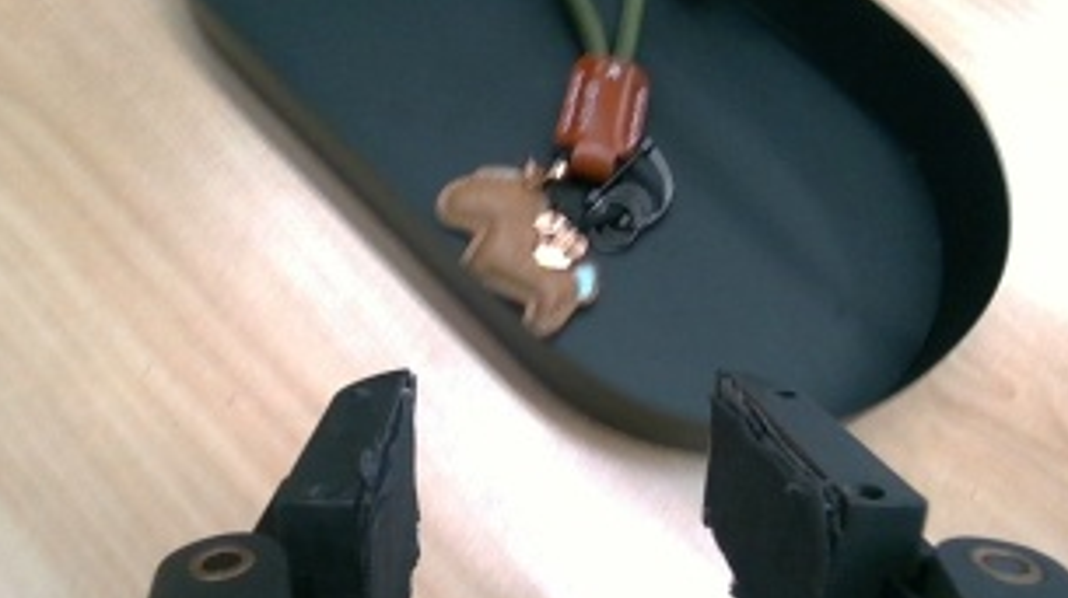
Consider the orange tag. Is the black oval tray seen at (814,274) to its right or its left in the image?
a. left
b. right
b

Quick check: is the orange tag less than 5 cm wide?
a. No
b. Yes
b

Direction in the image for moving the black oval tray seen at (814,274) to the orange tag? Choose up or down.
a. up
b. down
a

